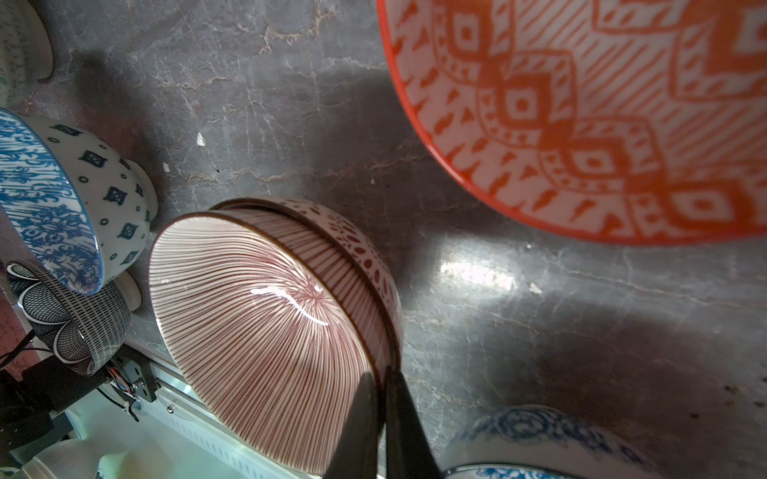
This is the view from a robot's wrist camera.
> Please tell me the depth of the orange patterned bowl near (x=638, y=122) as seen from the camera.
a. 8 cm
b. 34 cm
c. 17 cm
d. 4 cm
a. 8 cm
